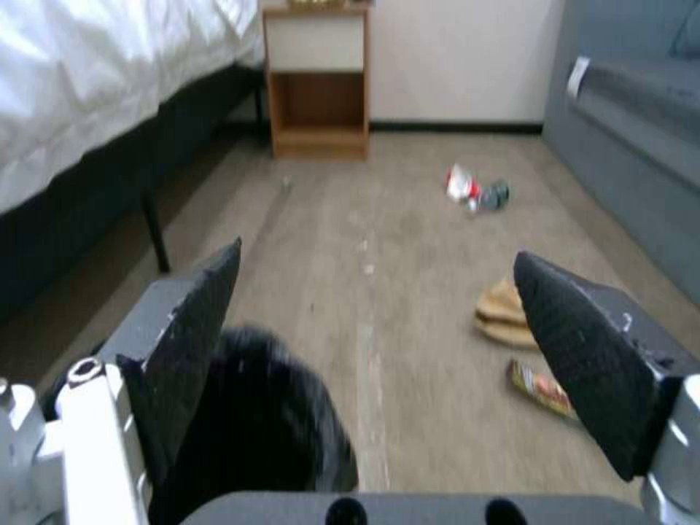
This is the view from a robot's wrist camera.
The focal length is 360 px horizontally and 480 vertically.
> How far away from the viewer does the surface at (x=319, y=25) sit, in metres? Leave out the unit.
1.317
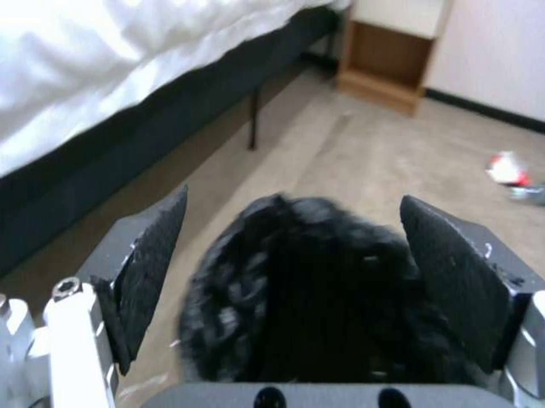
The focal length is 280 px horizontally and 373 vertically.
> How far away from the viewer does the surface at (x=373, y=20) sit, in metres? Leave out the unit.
1.276
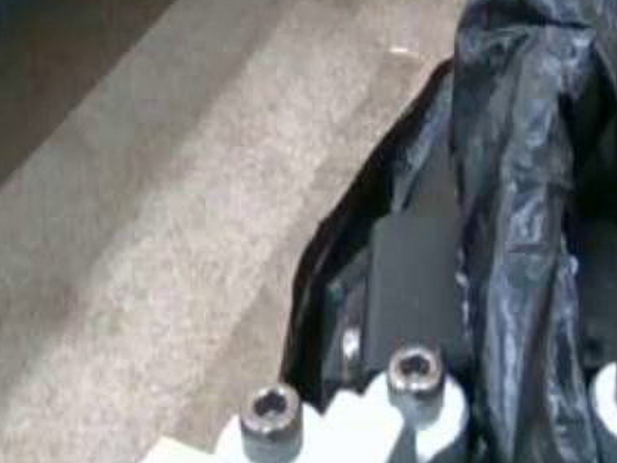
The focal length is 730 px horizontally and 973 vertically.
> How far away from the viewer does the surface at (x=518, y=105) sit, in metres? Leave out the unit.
0.106
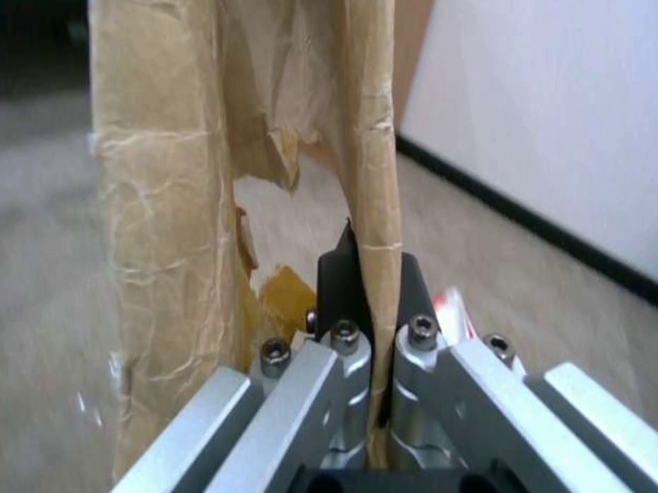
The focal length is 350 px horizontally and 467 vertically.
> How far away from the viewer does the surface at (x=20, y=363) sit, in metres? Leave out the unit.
0.408
